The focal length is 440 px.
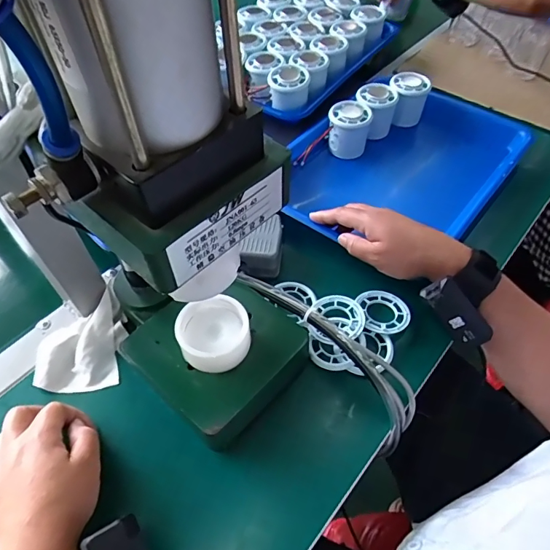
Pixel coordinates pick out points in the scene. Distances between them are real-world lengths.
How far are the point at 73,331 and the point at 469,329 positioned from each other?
0.376 metres

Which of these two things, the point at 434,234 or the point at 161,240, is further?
the point at 434,234

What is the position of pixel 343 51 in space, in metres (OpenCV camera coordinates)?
(0.103, -0.336, 0.661)

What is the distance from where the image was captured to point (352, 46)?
68.6 cm

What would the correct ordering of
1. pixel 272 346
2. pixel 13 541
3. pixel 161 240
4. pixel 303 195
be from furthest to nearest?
pixel 303 195 > pixel 272 346 > pixel 13 541 > pixel 161 240

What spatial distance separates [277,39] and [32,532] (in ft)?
2.205

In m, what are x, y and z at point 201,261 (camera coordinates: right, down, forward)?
(-0.037, -0.007, 0.221)

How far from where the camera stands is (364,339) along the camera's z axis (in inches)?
16.91

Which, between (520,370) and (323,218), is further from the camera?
(323,218)

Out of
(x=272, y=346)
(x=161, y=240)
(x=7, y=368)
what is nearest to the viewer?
(x=161, y=240)

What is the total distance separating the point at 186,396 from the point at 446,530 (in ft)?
0.780

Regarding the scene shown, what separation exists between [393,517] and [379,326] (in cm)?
37.7

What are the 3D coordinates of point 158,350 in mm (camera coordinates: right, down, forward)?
(-103, 67, 386)

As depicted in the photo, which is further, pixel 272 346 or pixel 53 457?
pixel 272 346

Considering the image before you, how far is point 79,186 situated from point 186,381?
214mm

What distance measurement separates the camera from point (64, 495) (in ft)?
0.984

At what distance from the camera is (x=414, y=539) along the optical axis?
367mm

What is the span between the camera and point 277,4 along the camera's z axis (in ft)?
2.458

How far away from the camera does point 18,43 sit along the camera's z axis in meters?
0.141

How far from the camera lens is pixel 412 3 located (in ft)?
2.790

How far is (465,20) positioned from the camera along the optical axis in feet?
2.594

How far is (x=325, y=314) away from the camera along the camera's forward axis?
17.59 inches

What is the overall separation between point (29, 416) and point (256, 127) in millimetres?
304
